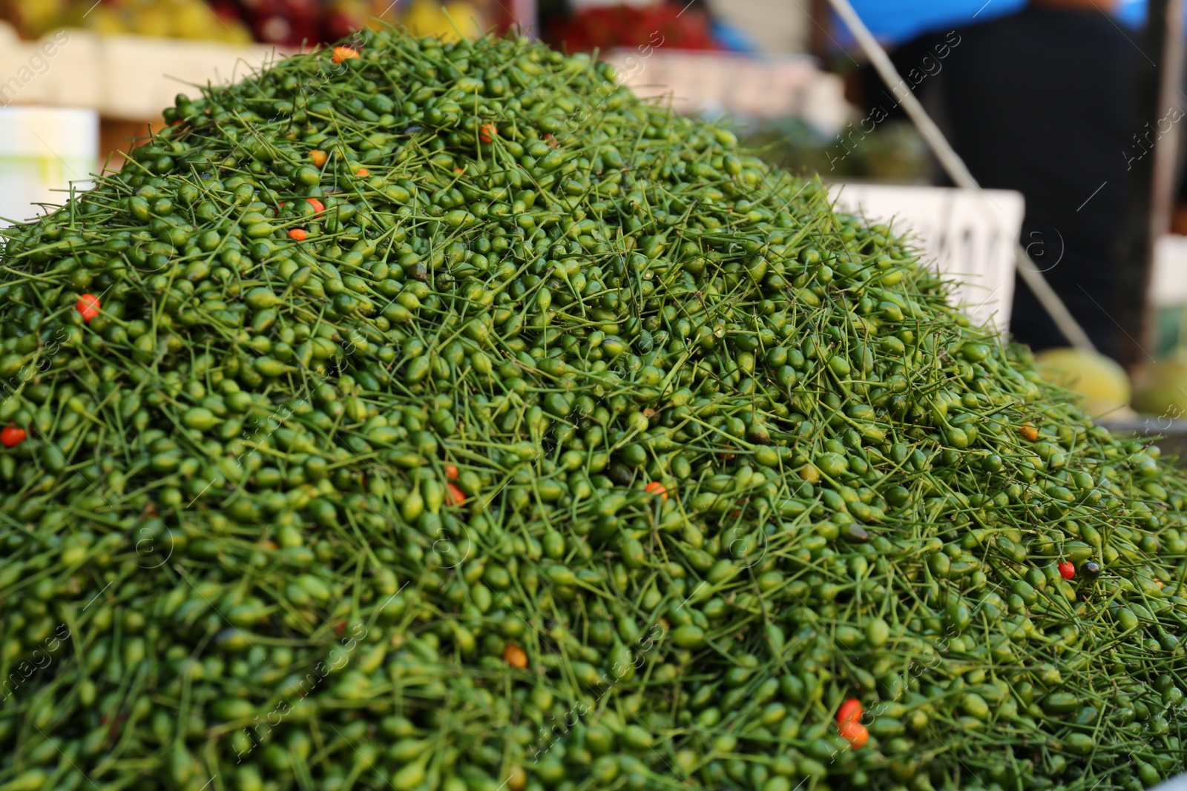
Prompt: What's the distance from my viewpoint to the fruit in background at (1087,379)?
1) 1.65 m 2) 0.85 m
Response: 1)

